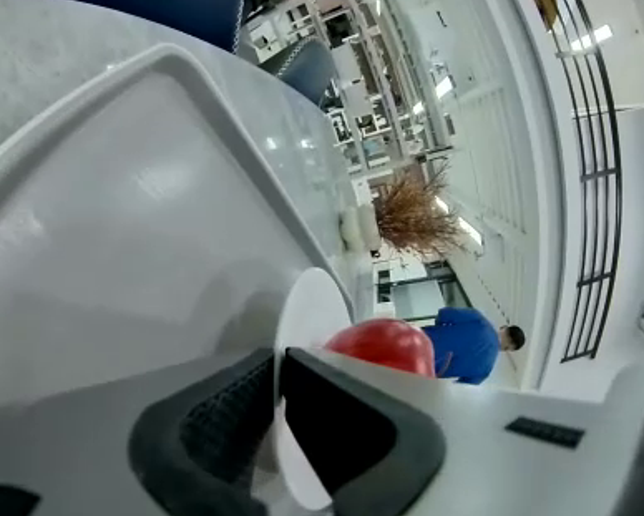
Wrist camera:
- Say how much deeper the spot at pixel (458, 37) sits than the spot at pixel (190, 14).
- Along the optical axis, the spot at pixel (458, 37) is offset behind the spot at pixel (190, 14) by 95.5 inches.
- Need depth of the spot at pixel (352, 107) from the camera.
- The spot at pixel (352, 107) has a depth from the camera of 87.3 inches.
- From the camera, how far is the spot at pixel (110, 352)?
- The camera sees the spot at pixel (110, 352) at a depth of 2.9 inches.
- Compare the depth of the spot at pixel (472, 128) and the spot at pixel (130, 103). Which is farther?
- Between the spot at pixel (472, 128) and the spot at pixel (130, 103), the one lying at greater depth is the spot at pixel (472, 128).
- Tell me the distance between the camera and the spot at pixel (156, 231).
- From the lens, the spot at pixel (156, 231) is about 4.1 inches away.
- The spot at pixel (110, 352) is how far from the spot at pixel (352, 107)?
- Measured in 3D, the distance from the spot at pixel (352, 107) to the spot at pixel (110, 352) is 104.4 inches.
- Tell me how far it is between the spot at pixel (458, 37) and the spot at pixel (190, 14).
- The vector from the spot at pixel (458, 37) to the spot at pixel (190, 14) has a length of 166.7 inches.
